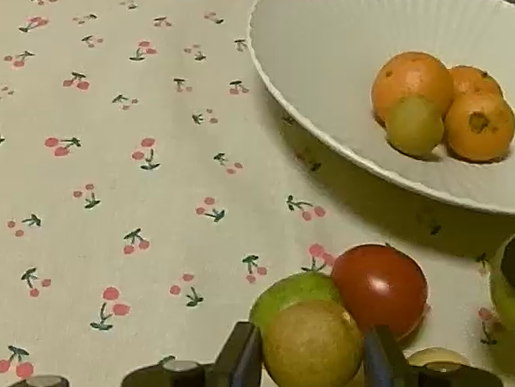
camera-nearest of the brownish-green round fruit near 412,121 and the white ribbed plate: the brownish-green round fruit
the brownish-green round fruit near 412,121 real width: 3 cm
